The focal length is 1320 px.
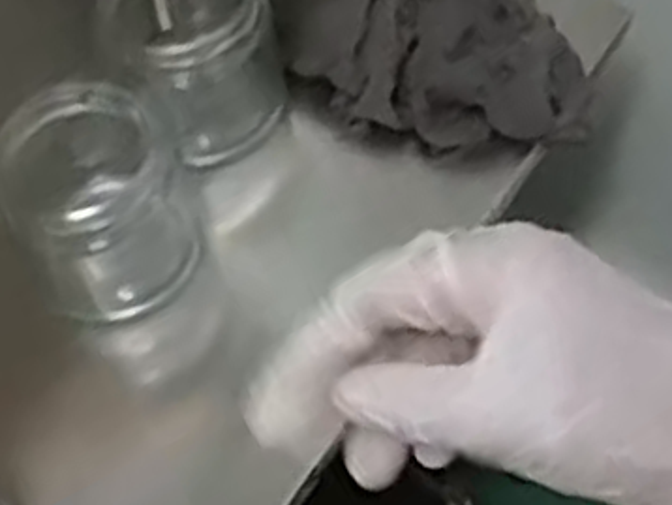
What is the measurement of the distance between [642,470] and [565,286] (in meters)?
0.047

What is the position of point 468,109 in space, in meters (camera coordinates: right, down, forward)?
(0.051, -0.055, 0.507)

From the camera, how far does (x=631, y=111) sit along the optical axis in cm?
71.4

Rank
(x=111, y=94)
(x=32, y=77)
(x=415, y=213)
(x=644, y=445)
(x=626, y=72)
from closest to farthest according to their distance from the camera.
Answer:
(x=644, y=445) → (x=111, y=94) → (x=415, y=213) → (x=32, y=77) → (x=626, y=72)

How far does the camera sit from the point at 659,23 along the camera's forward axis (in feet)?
2.234

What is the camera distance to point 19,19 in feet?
1.830

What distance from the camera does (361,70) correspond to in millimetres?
509

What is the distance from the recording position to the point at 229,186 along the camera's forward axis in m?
0.552

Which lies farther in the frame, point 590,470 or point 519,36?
point 519,36

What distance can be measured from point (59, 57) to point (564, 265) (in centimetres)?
31.8

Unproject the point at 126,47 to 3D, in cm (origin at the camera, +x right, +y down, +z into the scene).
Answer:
(-7.6, -7.5, 48.6)

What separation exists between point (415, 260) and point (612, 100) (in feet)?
1.327

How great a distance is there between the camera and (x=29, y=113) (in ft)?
1.533

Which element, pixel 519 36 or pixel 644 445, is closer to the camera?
pixel 644 445

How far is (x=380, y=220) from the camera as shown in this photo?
52.0 cm

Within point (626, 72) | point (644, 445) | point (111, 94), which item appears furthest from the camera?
point (626, 72)

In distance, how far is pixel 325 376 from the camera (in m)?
0.354

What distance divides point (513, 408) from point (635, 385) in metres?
0.030

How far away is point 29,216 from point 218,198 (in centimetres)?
10.6

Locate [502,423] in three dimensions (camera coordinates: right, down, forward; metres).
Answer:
(0.040, 0.041, 0.317)

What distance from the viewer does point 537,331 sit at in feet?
1.023

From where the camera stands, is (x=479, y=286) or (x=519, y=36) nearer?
(x=479, y=286)

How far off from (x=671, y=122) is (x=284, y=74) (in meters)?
0.265
